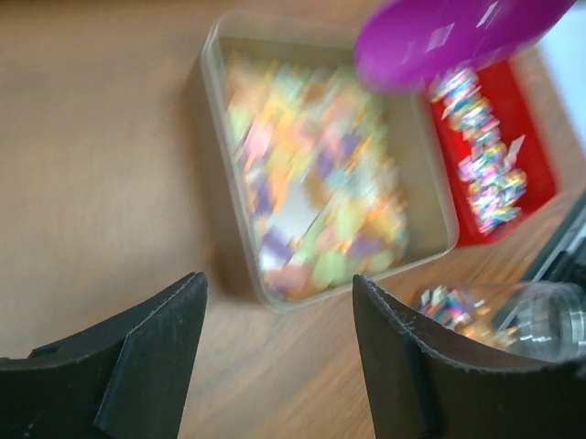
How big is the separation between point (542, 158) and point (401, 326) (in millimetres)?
441

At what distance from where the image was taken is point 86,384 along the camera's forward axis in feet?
0.21

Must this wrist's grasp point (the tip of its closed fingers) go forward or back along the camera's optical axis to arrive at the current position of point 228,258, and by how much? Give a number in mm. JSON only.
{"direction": "forward", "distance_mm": 94}

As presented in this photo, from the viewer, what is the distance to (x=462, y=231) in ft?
1.09

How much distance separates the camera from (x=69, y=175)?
0.21 metres

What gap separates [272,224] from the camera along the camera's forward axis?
0.892 ft

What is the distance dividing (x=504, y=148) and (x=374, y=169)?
0.23 m

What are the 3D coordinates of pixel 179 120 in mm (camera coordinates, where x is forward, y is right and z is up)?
(257, -87, 74)

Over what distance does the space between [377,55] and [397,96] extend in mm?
96

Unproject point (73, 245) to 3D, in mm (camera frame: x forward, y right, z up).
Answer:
(210, -134, -14)

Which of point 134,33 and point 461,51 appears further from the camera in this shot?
point 134,33

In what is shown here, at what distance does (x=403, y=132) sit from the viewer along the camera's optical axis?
32.5 cm

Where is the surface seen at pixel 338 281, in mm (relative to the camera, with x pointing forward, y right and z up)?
(298, 33, -49)

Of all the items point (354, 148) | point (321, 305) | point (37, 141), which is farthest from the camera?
point (354, 148)

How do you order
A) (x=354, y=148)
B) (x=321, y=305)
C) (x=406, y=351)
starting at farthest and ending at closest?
(x=354, y=148) > (x=321, y=305) > (x=406, y=351)

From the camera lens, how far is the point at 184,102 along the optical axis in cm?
26.1

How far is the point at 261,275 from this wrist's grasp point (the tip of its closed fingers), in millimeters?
63

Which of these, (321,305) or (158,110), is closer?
(158,110)

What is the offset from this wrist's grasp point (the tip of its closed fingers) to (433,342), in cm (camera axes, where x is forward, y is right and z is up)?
(-6.9, 3.8, -0.3)

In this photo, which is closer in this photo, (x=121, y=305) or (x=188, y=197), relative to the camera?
(x=121, y=305)

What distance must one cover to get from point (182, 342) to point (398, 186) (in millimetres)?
270

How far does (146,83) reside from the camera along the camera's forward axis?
9.82 inches

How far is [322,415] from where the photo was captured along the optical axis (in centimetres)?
27.4

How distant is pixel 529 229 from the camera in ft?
1.57

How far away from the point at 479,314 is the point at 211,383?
221 millimetres

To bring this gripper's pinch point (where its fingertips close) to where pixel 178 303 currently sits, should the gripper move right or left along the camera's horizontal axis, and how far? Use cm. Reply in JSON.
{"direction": "left", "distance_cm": 3.0}

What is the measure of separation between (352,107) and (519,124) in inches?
9.55
